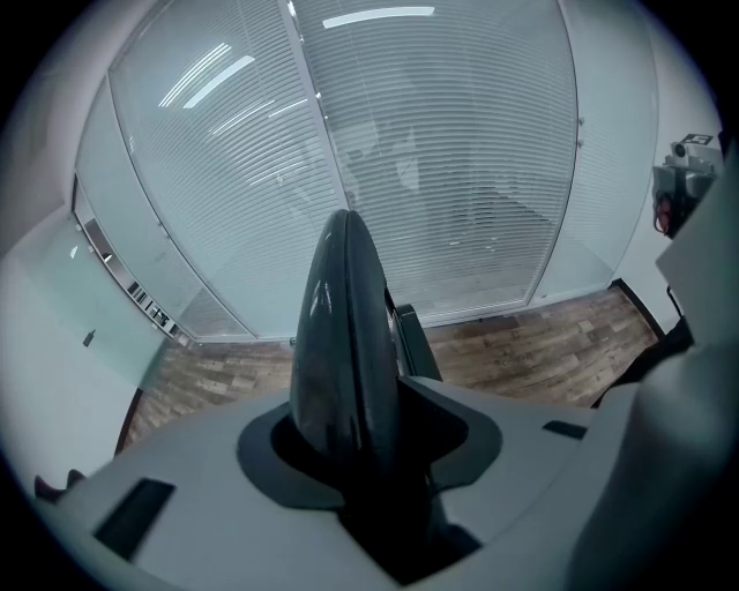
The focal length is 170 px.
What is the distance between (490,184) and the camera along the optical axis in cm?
56.8

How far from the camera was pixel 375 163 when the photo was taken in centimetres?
55.9

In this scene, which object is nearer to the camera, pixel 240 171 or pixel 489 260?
pixel 240 171

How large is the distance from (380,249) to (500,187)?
0.612m

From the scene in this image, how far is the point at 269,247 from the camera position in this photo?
0.802 metres

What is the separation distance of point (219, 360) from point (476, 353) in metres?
2.197

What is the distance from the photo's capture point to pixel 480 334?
105.2cm

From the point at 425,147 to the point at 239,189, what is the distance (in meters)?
0.790

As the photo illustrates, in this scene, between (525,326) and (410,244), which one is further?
(525,326)

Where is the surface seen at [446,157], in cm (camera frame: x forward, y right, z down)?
(52.4, 28.6, -51.7)

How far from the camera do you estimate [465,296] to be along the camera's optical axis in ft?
3.321

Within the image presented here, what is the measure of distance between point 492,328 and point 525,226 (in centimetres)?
69.6

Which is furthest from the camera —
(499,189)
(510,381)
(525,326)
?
(525,326)

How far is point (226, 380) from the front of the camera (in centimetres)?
117.9

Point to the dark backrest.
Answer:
(344, 335)

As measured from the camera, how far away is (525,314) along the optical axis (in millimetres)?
1034

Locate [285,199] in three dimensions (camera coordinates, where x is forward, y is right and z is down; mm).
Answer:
(644, -357, -408)

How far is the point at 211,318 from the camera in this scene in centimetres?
125.9
